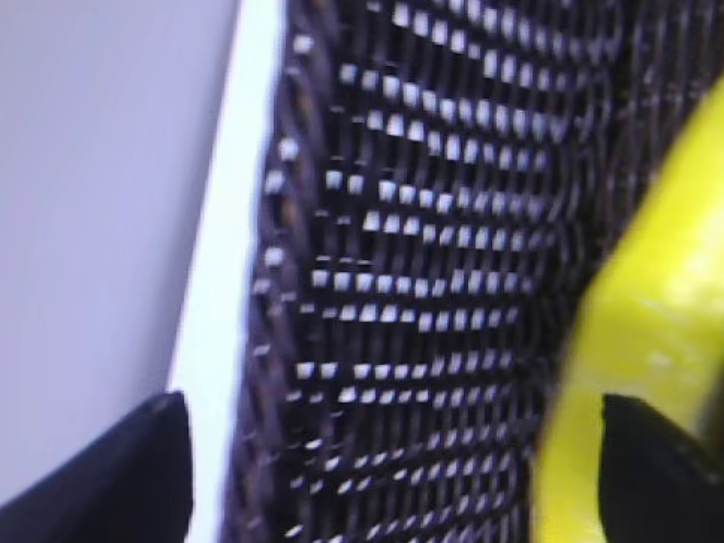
Operator: Where along the depth axis is the spot at <165, 498>, counting from the camera?
A. 10.9 cm B. 17.9 cm
Robot: A
Operator: Quick check: how far is the spot at <142, 271> from the spot at <643, 489>?
A. 26.9 cm B. 17.3 cm
Robot: A
Operator: Depth of the spot at <23, 501> from the viewer?
A. 4.3 cm B. 17.9 cm C. 8.8 cm D. 36.6 cm
Robot: C
Operator: distance camera the spot at <42, 150>
A. 32.9 cm B. 89.6 cm C. 19.9 cm D. 54.3 cm
Robot: A
Operator: Could you check which is nearer to the camera, the spot at <142, 271> or the spot at <643, 489>?
A. the spot at <142, 271> B. the spot at <643, 489>
Robot: B
